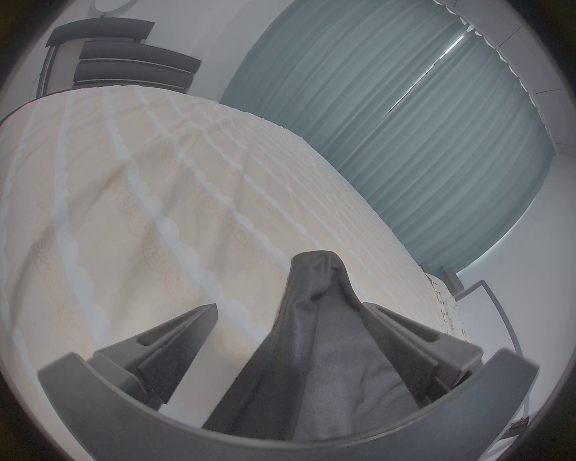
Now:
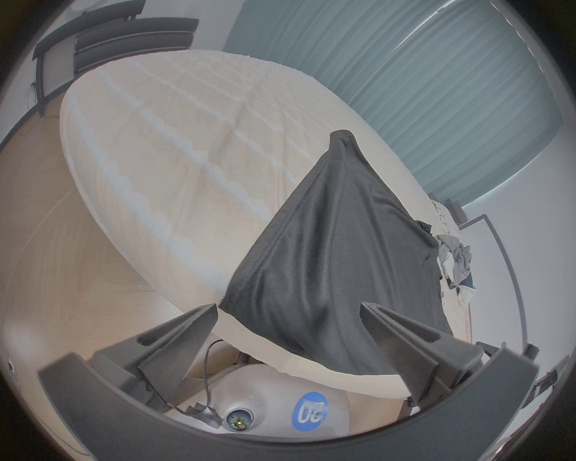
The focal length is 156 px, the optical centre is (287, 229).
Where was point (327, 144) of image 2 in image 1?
[270, 313]
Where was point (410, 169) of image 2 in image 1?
[402, 239]
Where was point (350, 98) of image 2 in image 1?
[340, 163]
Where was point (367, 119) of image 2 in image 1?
[357, 186]
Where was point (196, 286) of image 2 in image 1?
out of view
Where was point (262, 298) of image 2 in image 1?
out of view
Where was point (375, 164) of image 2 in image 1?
[374, 285]
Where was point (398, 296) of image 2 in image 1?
out of view
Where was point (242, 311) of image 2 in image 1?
out of view
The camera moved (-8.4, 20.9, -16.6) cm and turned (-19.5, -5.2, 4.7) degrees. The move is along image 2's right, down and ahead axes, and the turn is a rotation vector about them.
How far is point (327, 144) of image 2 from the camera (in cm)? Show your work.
Same point in image 1: (270, 313)
Lens distortion: too large to triangulate
Depth ≈ 30.5 cm
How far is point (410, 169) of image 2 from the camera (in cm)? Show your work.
Same point in image 1: (402, 239)
Lens distortion: too large to triangulate
Depth ≈ 125.4 cm
